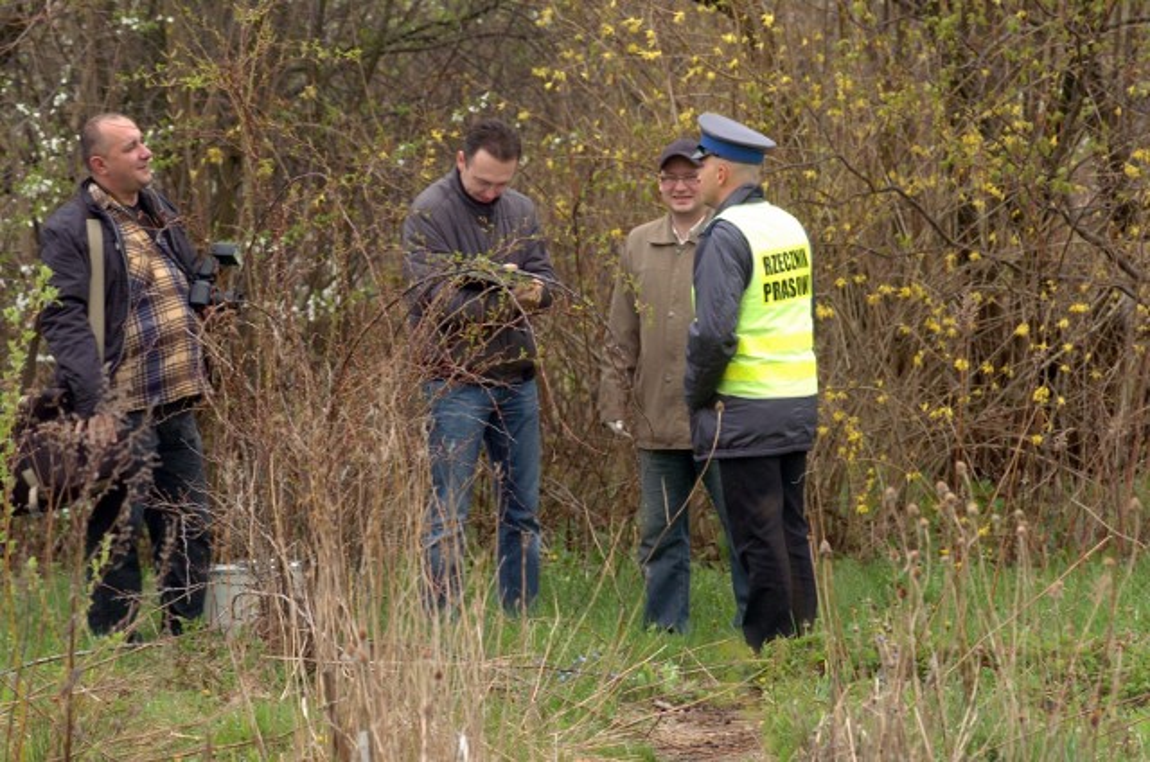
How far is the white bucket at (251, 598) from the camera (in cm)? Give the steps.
Endpoints: (205, 596), (305, 596)
Actual size ~ 32.7 cm
Apparent size = 305 - 205 = 100 px
Focal length ~ 3820 px
Depth = focal length * actual size / apparent size = 3820 * 32.7 / 100 = 1249.1 cm
